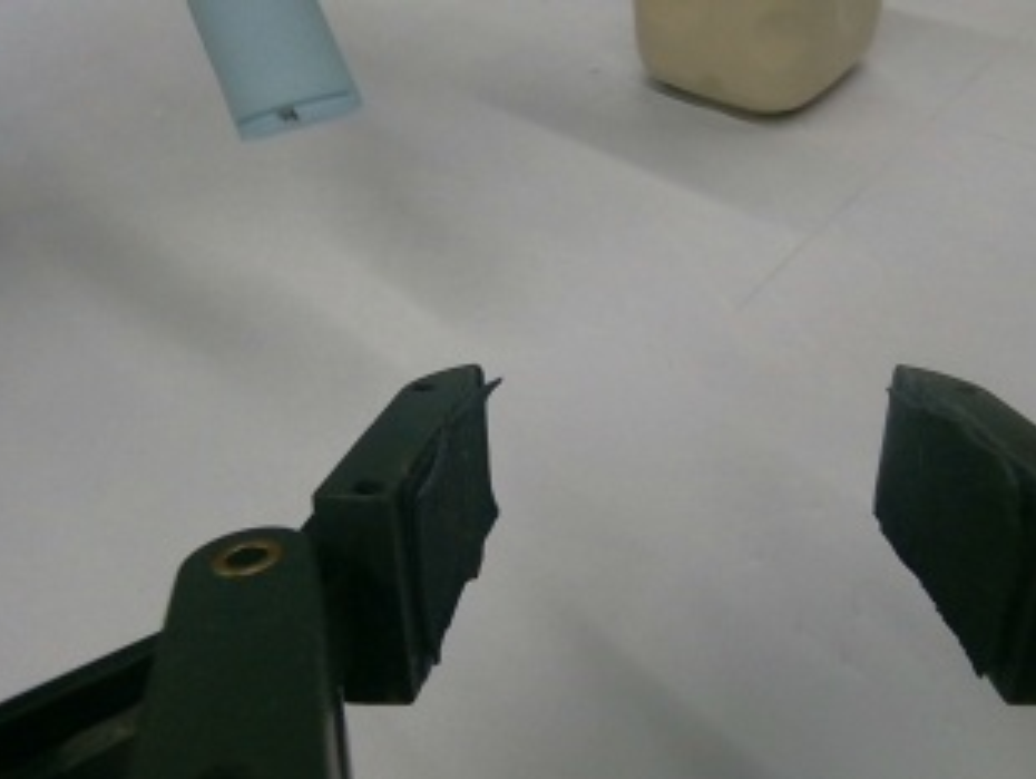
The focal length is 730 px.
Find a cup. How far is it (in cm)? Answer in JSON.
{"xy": [756, 41], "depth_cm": 25.4}
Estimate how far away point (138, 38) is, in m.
0.367
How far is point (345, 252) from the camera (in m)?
0.244
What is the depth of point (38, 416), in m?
0.203
